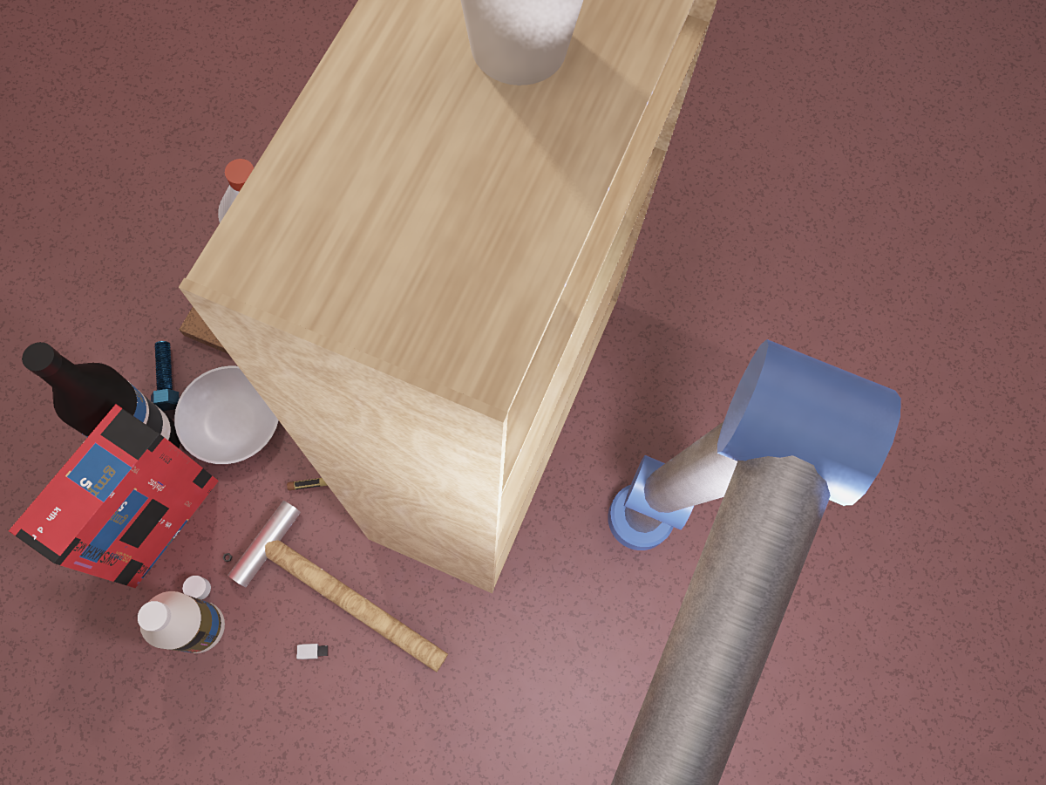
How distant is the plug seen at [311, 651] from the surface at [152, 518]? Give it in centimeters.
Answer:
24.3 cm
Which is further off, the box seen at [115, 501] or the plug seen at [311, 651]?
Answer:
the plug
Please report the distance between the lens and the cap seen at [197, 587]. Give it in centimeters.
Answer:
105.0 cm
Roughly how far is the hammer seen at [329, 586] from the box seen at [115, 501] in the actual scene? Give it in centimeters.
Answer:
26.7 cm
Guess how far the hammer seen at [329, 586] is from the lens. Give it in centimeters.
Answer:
105.2 cm
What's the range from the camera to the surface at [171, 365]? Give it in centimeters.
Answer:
114.6 cm
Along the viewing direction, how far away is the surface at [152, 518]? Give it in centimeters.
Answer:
100.3 cm
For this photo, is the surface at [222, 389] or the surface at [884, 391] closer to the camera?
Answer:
the surface at [884, 391]
